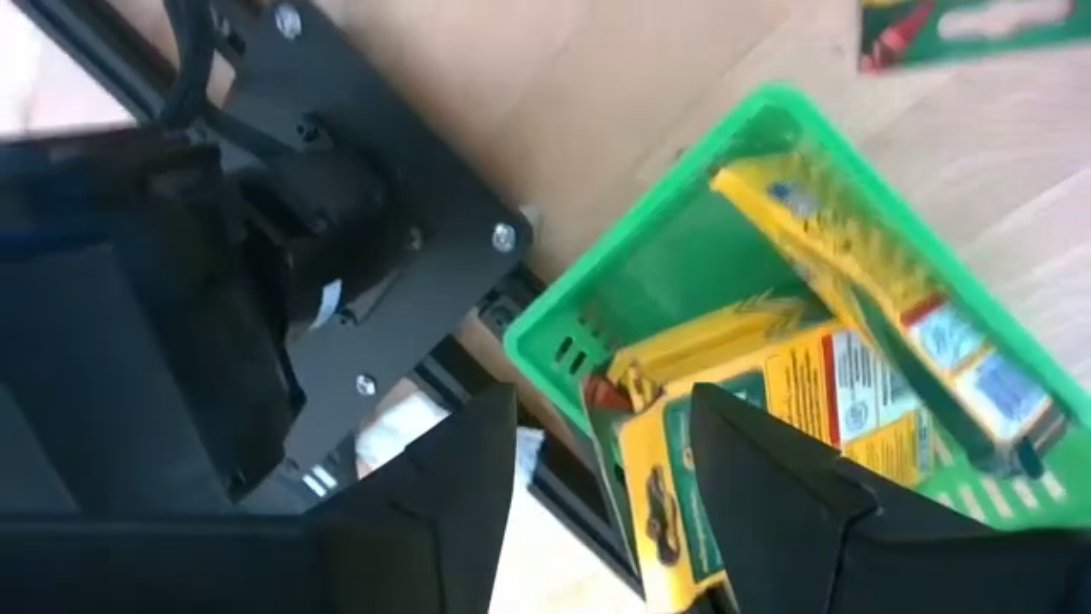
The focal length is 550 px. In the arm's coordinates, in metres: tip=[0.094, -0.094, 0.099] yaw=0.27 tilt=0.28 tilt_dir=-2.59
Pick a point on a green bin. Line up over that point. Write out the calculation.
Green bin: pixel (684, 272)
Spot straight below the gripper: (658, 243)
Error right in the image ≈ 0.011 m
Error up in the image ≈ -0.010 m
Image right, in the arm's axes = (cos(yaw), sin(yaw)) = (cos(0.27), sin(0.27)) = (0.964, 0.267)
Image up, in the arm's axes = (-sin(yaw), cos(yaw)) = (-0.267, 0.964)
Move = error right * image right + error up * image up = 0.011 * (0.964, 0.267) + (-0.010) * (-0.267, 0.964) = (0.013, -0.007) m
New position = tip + move = (0.094, -0.094) + (0.013, -0.007) = (0.107, -0.101) m
Distance to move = sqrt(0.013^2 + (-0.007)^2) = 0.015 m
Lined up before moving (within 0.02 m)? 0.015 < 0.02, so yes
